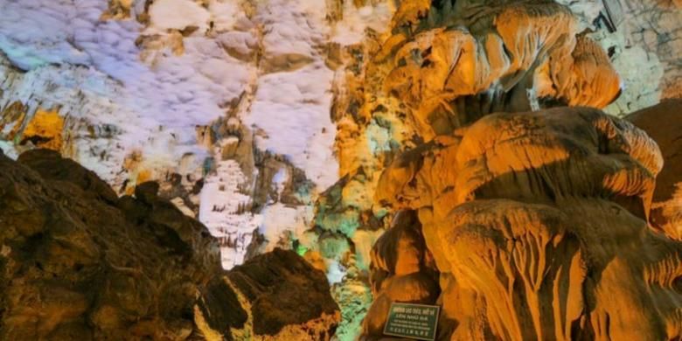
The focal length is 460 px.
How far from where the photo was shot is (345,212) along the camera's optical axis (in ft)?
24.8

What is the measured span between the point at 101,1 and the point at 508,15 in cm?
900

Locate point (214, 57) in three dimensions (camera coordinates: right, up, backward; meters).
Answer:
(-2.93, 2.63, -10.69)

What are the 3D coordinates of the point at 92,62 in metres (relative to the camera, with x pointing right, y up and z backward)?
(-5.59, 2.42, -10.35)

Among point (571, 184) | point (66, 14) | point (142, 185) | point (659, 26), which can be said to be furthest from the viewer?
point (66, 14)

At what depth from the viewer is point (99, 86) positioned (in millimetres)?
10625

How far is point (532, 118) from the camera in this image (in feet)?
9.04

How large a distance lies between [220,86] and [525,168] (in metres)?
9.52

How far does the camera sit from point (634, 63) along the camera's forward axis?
529 centimetres

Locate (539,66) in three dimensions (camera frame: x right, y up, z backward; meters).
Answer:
(1.60, 0.84, -3.71)

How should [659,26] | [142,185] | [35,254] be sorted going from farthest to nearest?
[659,26]
[142,185]
[35,254]

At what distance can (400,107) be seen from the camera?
7.66 m

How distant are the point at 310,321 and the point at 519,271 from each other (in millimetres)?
1351

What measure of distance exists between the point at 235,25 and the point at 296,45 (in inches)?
56.3

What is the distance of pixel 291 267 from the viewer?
328cm

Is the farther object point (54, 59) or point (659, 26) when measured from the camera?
point (54, 59)

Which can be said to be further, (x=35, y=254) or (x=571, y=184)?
(x=571, y=184)

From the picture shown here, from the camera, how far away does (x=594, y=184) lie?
2.54 m

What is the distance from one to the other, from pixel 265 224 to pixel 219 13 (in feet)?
16.2

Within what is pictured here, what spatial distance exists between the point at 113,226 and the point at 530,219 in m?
2.38

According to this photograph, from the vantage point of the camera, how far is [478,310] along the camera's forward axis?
257 cm

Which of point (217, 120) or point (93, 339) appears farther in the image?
point (217, 120)

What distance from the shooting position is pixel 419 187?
343 cm
